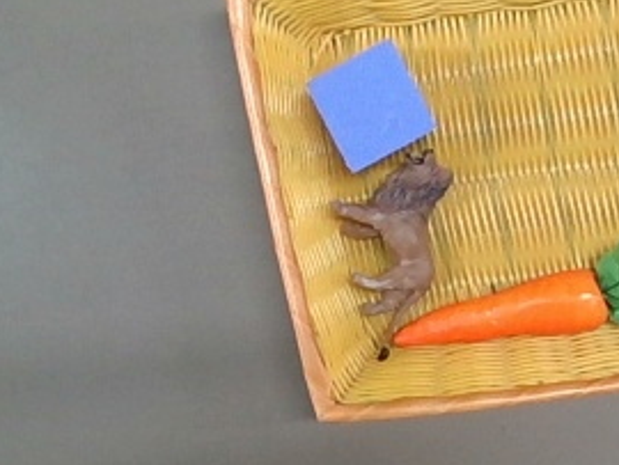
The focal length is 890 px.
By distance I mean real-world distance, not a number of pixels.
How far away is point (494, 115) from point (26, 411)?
0.392 metres

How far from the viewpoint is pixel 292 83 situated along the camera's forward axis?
0.585 m

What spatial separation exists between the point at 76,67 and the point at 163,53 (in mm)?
62

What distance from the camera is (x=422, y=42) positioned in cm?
59.8

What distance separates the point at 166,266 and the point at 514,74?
10.74 inches

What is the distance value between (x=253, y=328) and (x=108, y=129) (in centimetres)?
16.9

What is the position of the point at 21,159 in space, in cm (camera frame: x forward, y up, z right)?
(65.6, 4.9, -19.7)

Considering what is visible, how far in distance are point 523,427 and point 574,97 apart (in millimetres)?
226

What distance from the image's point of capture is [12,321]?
0.661 m

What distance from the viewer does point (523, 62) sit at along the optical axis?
0.586 m

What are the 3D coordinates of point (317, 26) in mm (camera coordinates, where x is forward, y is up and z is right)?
(592, 133, 7)

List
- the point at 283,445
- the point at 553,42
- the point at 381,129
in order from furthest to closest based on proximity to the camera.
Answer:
1. the point at 283,445
2. the point at 553,42
3. the point at 381,129

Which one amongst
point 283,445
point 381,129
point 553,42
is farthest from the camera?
point 283,445

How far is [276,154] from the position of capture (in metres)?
0.559

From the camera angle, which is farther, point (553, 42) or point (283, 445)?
point (283, 445)

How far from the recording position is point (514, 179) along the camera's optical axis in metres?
0.589

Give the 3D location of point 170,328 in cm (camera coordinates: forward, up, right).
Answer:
(63.8, -6.9, -9.5)

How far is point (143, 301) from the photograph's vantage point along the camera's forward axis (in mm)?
641

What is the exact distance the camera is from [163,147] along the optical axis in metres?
0.635

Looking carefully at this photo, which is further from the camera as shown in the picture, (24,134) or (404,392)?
(24,134)

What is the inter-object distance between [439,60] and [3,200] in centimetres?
32.0

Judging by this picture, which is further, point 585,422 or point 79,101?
point 79,101

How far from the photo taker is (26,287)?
65.8 centimetres
